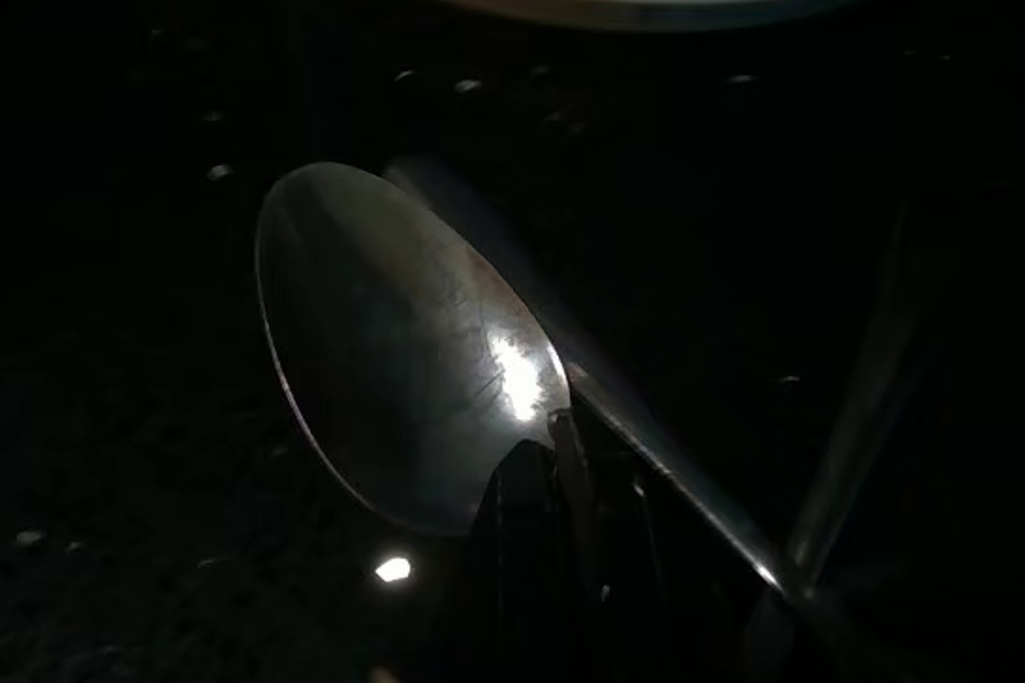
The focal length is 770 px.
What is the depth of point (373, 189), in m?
0.121
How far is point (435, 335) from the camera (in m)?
0.116
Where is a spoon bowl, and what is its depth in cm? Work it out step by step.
Pixel: (394, 341)
Edge pixels: (301, 428), (476, 252)
Apparent span = sqrt((476 - 301)^2 + (428 - 252)^2) = 248 px
Real span: about 3.9 cm
Depth = focal length * real span / apparent span = 770 * 3.9 / 248 = 12.1 cm
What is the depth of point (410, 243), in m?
0.118
